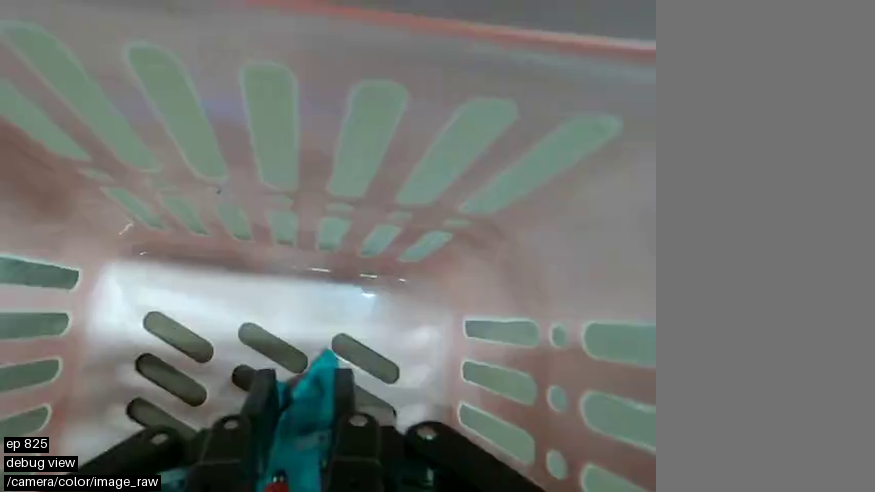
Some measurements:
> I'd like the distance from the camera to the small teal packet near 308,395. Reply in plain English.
147 millimeters, roughly.
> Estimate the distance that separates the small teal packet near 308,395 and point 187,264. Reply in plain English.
approx 78 millimeters
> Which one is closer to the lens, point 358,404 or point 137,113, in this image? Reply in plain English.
It looks like point 137,113 is nearer.
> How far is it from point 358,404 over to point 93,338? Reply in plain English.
That's roughly 115 millimeters.
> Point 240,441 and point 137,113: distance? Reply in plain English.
approx 82 millimeters
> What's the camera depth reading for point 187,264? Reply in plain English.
Looks like 175 millimeters.
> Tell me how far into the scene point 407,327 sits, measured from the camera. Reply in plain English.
180 millimeters from the camera.
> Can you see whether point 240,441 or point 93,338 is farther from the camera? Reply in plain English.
Point 93,338 is farther.
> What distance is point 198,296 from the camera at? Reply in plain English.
175 millimeters.
